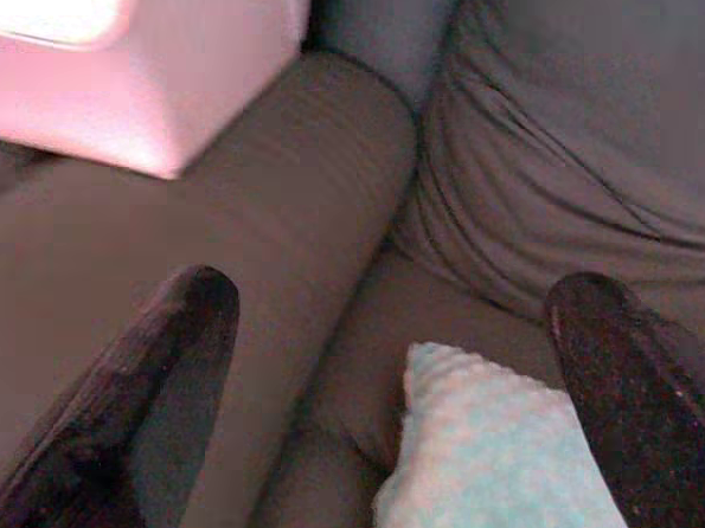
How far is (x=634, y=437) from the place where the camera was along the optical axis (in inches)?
2.82

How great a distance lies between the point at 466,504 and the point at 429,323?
0.245m

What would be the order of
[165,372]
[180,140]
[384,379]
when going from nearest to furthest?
[165,372] < [180,140] < [384,379]

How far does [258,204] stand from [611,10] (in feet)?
1.237

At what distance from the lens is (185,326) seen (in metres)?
0.078

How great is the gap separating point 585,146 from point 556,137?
0.031m

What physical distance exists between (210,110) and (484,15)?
32.5 cm

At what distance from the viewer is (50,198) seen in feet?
1.013

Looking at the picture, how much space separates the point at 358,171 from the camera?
1.552ft

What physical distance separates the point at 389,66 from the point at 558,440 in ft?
1.481

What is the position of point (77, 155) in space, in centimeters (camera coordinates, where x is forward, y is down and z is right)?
(33.4, -7.5, -19.0)

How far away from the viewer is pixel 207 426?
8.7cm

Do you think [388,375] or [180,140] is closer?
[180,140]

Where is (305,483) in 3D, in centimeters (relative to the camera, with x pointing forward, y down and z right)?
(35.3, 16.1, -3.5)

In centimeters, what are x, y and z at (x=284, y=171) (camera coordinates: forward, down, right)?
(40.3, -7.8, -5.6)

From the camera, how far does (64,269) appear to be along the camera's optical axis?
0.903ft

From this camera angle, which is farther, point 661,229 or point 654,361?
point 661,229

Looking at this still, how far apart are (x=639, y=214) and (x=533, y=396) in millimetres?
276

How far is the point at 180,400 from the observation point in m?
0.072

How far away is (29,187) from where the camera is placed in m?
0.315

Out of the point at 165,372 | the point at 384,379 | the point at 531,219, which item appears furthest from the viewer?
the point at 531,219

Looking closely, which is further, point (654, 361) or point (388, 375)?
point (388, 375)

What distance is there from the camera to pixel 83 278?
0.902 ft
